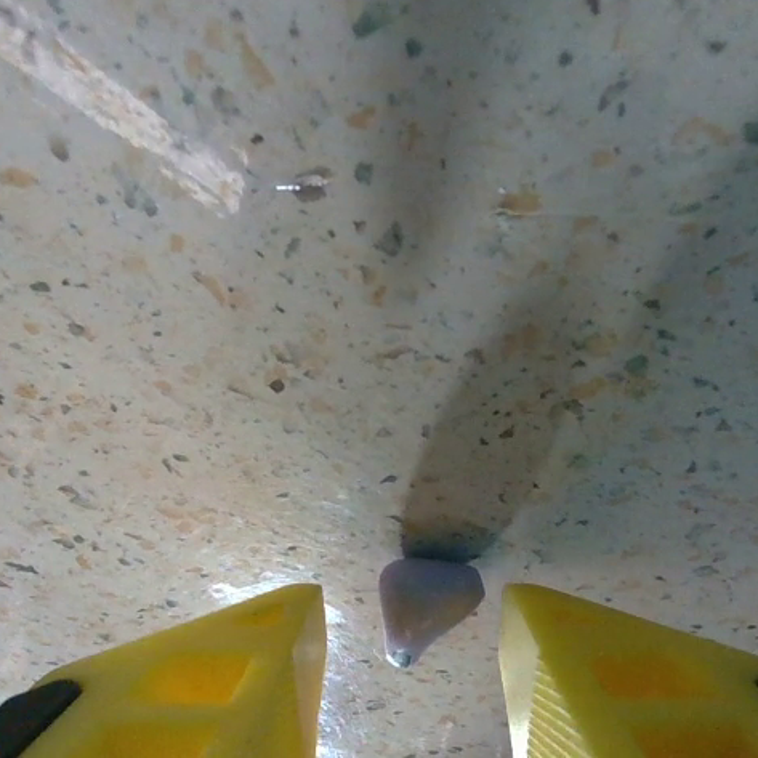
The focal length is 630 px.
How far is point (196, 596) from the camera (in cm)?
11.6
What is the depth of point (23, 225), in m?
0.07
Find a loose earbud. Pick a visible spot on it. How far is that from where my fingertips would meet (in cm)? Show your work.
Where the fingertips would meet: pixel (410, 612), depth ≈ 9.3 cm
Loose earbud: pixel (428, 604), depth ≈ 9.1 cm
Ahead = object depth − fingertip depth = 9.1 − 9.3 = -0.2 cm
Right of the fingertips ≈ 0.3 cm
Down from the fingertips ≈ -0.2 cm
Total distance = √(ahead² + right² + down²) = √((-0.2)² + 0.3² + (-0.2)²) = 0.4 cm
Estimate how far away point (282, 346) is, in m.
0.08
